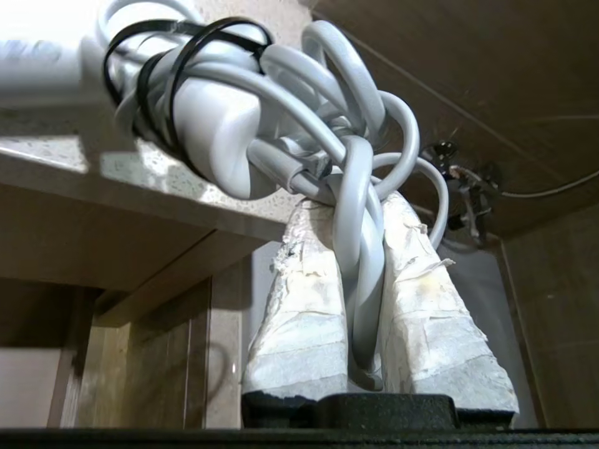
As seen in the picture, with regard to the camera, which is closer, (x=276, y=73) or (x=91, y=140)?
(x=276, y=73)

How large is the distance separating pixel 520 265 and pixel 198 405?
2.786ft

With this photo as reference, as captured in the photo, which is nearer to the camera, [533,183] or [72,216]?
[72,216]

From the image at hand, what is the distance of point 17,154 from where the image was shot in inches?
9.09

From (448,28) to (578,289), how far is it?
714mm

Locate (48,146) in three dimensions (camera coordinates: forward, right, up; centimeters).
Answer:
(24.2, -14.6, 4.6)

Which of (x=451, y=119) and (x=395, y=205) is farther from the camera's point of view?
(x=451, y=119)

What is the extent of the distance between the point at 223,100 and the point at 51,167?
18.3 cm

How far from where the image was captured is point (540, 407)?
35.38 inches

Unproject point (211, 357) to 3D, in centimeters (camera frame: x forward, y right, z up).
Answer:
(50.6, -10.9, -16.5)

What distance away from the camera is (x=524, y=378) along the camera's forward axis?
89.2 cm

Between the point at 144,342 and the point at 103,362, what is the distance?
10.9cm

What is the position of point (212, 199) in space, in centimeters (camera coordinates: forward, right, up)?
(29.4, -6.2, 1.8)

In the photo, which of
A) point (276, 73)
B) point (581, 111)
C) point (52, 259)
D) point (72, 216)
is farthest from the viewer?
point (581, 111)

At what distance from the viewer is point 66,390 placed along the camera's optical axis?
63.6 cm

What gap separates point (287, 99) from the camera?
103 millimetres

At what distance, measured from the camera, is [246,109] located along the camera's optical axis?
107 millimetres

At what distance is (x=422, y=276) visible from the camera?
0.297ft

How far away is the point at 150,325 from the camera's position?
0.711 metres

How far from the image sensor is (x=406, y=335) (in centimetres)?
8.0

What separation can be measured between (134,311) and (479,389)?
2.299 feet

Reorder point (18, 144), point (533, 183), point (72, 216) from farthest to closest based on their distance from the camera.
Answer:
1. point (533, 183)
2. point (72, 216)
3. point (18, 144)

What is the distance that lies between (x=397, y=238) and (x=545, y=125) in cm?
70.3
